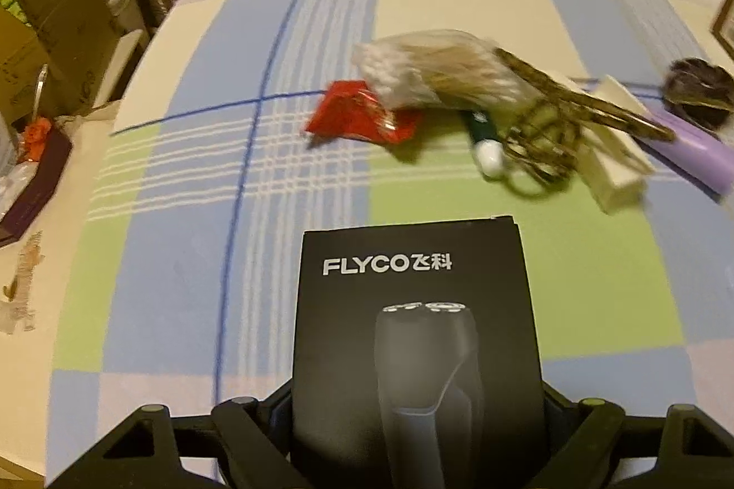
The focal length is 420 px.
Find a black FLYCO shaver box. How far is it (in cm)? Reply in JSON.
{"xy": [416, 327], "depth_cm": 12.5}
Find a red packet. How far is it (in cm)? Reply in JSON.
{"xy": [360, 115], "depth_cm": 20.7}
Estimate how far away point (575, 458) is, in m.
0.072
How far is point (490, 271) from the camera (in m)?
0.132
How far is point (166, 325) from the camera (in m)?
0.176
